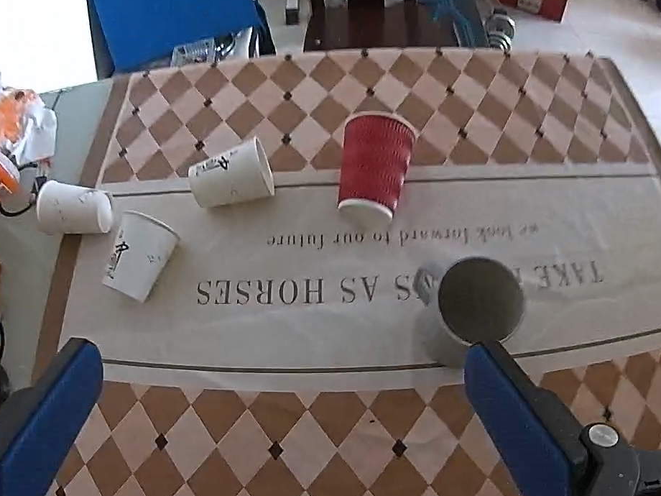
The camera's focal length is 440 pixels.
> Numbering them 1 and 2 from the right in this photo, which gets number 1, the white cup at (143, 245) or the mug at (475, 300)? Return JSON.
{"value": "the mug"}
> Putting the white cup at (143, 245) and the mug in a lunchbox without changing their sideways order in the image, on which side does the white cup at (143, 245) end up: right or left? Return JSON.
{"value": "left"}
